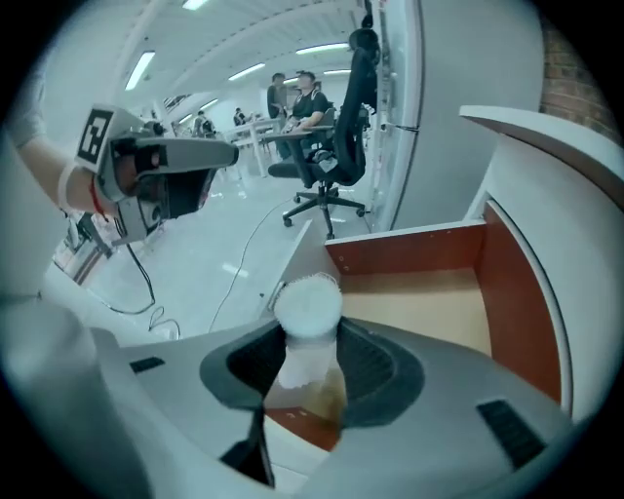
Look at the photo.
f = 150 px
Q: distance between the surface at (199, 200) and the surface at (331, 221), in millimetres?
1013 millimetres

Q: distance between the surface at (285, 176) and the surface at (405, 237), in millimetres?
784 millimetres

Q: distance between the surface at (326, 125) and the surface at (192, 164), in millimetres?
2038 millimetres

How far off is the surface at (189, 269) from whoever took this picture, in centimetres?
91.3 centimetres

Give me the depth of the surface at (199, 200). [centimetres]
15.6 centimetres

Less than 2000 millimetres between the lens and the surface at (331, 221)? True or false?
true

